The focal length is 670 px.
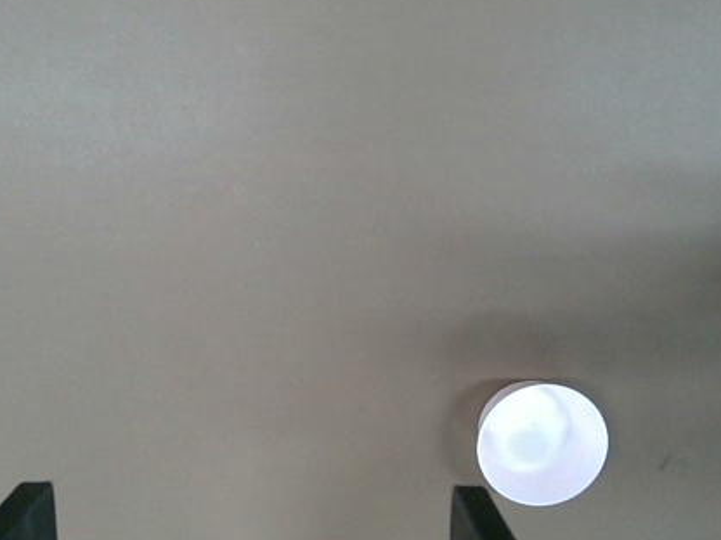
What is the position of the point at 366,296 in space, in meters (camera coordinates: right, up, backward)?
(0.004, -0.026, -0.640)

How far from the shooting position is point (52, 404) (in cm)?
63.7

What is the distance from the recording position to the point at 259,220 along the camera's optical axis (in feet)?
2.037

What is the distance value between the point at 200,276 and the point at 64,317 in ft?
0.456

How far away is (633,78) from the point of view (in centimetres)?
62.2

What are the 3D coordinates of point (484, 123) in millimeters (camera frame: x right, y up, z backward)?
(110, 132, -620)

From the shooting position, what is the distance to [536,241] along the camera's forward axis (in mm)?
641

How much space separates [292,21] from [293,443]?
1.308ft

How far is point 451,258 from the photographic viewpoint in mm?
639

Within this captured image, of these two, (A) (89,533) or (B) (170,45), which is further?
(A) (89,533)

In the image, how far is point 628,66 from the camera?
0.620 metres

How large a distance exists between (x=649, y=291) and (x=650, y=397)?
105mm

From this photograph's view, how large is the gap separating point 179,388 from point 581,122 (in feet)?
1.478

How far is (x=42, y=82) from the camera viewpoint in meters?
0.586

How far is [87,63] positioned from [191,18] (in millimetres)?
103

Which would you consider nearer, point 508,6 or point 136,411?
point 508,6

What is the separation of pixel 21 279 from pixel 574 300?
526 mm

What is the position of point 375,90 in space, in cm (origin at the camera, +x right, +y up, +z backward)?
(1.2, 16.1, -60.8)

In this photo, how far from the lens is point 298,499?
670 millimetres

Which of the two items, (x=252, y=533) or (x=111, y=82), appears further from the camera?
(x=252, y=533)

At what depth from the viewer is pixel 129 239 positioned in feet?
2.019
